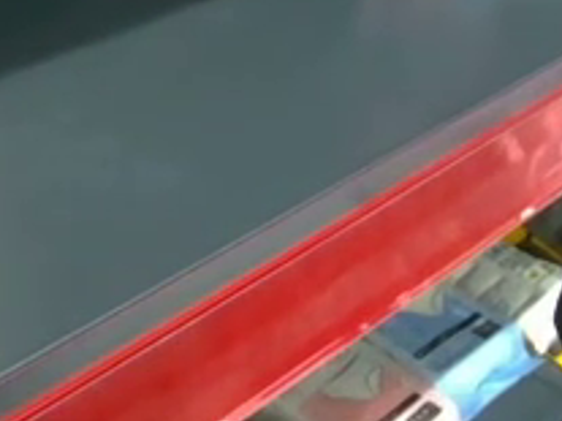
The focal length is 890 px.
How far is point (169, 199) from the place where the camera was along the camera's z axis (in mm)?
286

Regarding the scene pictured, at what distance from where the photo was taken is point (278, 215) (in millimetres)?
283

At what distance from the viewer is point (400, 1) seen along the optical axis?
1.380 ft

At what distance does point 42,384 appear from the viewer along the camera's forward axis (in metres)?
0.22

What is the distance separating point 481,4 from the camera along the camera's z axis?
425 mm

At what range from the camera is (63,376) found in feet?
0.74

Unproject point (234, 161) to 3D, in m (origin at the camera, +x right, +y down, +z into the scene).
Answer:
(-0.016, -0.016, 0.306)

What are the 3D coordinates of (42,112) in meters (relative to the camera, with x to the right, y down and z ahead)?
(-0.088, -0.036, 0.323)

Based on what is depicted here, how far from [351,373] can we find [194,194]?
1.617 feet

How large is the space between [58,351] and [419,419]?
0.54 meters

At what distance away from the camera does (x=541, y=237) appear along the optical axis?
0.95m

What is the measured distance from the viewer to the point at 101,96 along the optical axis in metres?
0.34

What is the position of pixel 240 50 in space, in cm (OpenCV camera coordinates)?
(-1.8, -6.4, 37.2)

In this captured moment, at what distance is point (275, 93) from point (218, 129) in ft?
0.11

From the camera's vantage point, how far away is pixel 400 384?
0.75m
